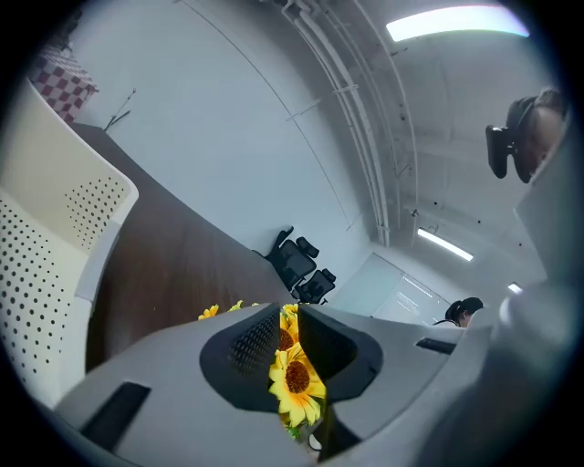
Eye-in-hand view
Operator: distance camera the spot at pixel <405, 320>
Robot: 2.22 m
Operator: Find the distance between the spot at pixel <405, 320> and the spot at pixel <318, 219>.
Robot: 3.03 m
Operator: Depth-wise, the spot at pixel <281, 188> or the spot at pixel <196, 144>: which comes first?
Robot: the spot at pixel <196, 144>
